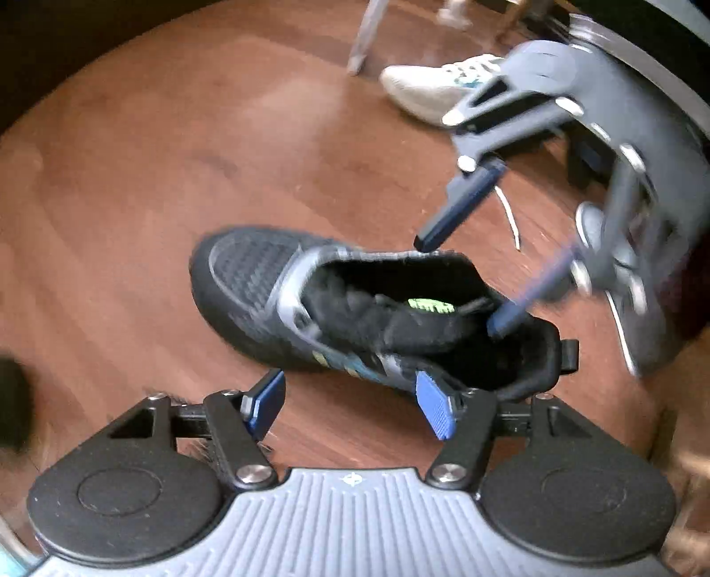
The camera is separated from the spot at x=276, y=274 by 8.3 in.
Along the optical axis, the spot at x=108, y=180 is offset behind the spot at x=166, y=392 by 2.2 in.
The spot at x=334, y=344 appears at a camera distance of 7.1 in.
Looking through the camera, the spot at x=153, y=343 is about 9.3 in away.
